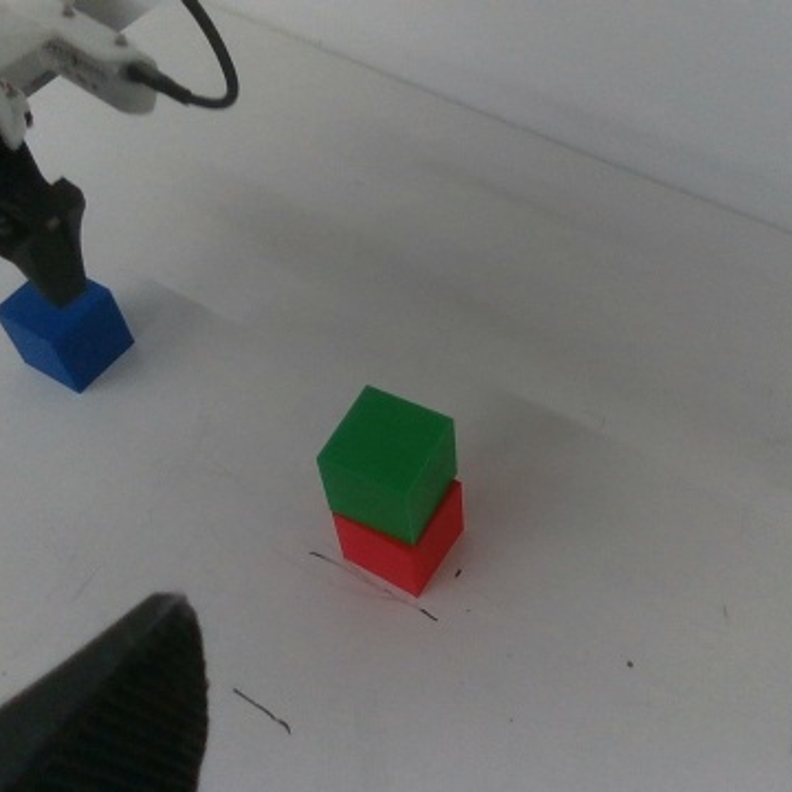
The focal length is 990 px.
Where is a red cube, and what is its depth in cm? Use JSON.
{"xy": [401, 562], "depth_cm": 51.7}
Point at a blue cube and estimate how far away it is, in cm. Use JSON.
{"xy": [73, 339], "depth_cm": 60.7}
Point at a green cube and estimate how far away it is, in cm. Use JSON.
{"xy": [388, 460], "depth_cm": 47.0}
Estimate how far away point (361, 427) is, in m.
0.48
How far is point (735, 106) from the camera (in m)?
0.66
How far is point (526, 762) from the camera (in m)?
0.48
